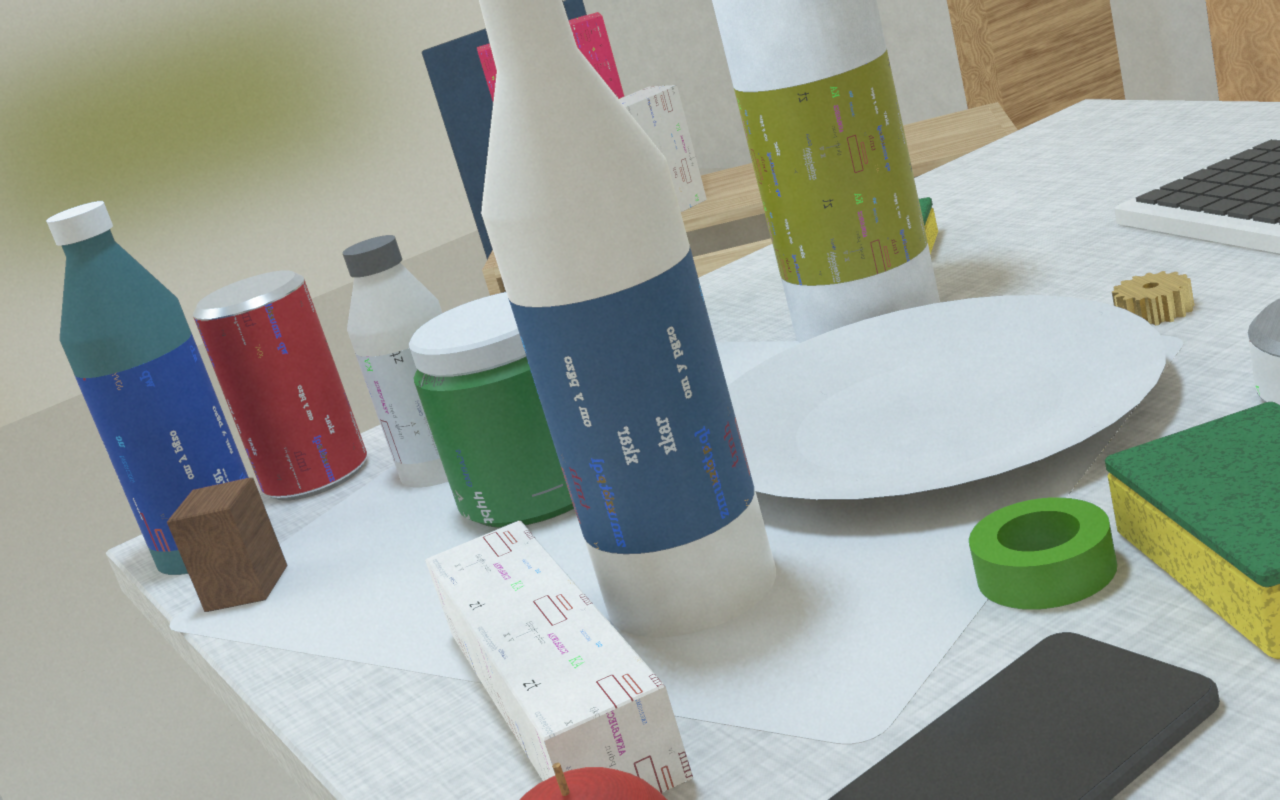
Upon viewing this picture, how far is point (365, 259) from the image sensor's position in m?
0.841

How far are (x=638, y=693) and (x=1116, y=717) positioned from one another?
15.8cm

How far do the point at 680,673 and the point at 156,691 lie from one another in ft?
8.116

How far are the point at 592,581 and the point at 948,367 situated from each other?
0.236 meters

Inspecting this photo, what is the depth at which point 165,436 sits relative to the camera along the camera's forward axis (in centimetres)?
82.7

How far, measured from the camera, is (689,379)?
0.618m

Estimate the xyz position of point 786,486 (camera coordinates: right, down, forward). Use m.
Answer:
(0.067, 0.040, 0.716)

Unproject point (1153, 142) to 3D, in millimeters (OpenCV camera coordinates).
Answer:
(366, -184, 1115)

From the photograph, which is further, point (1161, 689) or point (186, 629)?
point (186, 629)

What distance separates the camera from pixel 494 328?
0.771 meters

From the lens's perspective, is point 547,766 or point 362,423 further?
point 362,423

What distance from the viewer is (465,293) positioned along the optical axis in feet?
15.979

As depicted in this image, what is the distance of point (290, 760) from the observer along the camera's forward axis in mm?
664

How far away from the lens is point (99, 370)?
812mm

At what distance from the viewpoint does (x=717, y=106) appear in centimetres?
537.4

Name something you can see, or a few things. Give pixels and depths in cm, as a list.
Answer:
- can (281,384): 88.6 cm
- gear (1155,296): 81.0 cm

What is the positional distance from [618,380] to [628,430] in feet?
0.070

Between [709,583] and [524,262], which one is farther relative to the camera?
[709,583]
